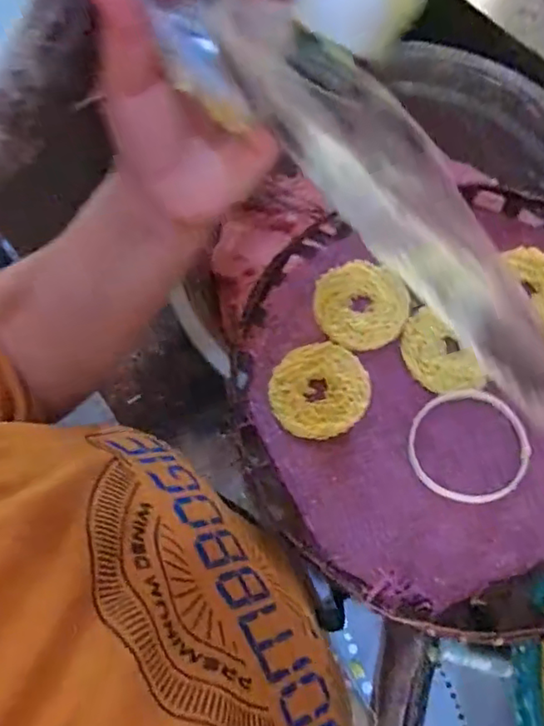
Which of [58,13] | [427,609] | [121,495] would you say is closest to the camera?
[58,13]

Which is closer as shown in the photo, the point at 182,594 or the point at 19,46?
the point at 19,46

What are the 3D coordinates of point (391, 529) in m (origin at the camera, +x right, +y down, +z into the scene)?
(0.090, 0.126, 0.421)

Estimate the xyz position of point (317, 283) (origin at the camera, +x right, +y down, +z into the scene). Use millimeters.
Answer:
(42, -63, 509)

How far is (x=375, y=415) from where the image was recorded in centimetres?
46.1

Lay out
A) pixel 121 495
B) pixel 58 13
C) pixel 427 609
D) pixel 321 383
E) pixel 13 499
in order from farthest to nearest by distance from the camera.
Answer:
pixel 321 383 > pixel 427 609 > pixel 121 495 > pixel 13 499 > pixel 58 13

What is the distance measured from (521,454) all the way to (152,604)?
288 millimetres

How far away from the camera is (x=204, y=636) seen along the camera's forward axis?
0.905ft

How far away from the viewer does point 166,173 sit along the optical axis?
0.283 m

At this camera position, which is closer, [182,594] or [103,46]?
[103,46]

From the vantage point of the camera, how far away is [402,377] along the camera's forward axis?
18.80 inches

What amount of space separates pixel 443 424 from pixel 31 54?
34.9cm

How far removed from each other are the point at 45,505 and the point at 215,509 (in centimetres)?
10.5

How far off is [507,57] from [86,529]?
0.589 m

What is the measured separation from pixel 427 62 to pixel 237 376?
38.8 cm

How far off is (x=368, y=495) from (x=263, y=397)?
0.372 feet

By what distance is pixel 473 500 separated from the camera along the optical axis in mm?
422

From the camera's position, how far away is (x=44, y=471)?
0.285m

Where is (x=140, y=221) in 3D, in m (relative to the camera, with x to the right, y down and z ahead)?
(-0.063, -0.067, 0.303)

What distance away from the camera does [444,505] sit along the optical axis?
0.424 m

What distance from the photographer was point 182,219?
0.294m

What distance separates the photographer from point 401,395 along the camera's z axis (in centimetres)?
46.8
